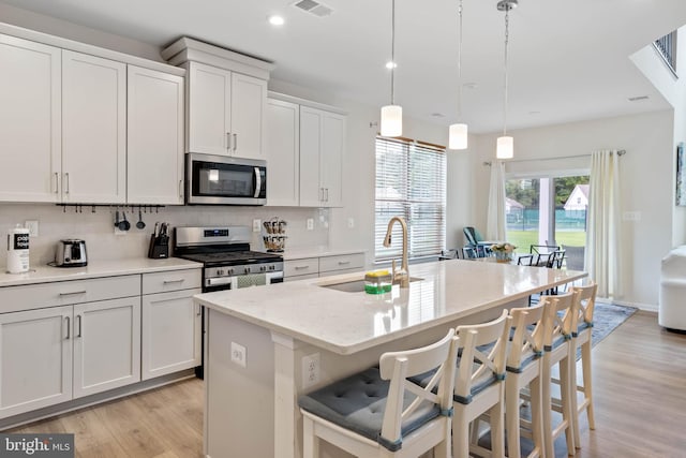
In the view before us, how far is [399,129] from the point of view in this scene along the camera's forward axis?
97.0 inches

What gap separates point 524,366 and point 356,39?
2.67 metres

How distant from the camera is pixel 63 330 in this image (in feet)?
8.77

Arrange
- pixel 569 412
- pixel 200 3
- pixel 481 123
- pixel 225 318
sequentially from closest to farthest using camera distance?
1. pixel 225 318
2. pixel 569 412
3. pixel 200 3
4. pixel 481 123

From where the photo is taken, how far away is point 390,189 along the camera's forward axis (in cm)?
591

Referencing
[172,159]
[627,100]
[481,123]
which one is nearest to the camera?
[172,159]

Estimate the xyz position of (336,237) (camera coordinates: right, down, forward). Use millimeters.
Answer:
(-85, 104, 5168)

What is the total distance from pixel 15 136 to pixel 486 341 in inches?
119

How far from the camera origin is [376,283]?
7.24 feet

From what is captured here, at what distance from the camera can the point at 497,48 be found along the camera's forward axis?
356 cm

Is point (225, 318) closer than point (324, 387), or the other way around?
point (324, 387)

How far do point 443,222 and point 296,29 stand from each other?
4419mm

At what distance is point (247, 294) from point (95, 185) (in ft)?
5.60

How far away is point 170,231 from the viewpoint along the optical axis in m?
3.67

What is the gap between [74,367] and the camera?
2.73 meters

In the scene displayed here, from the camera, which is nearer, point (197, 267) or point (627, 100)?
point (197, 267)

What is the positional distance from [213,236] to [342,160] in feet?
5.62

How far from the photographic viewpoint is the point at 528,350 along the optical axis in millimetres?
2131

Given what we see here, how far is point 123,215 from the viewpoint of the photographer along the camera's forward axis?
345 cm

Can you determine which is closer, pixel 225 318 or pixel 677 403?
pixel 225 318

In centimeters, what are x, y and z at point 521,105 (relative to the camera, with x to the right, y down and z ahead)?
(229, -158, 544)

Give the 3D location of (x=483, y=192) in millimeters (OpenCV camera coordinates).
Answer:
(2487, -643, 7496)

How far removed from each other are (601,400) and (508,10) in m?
2.84
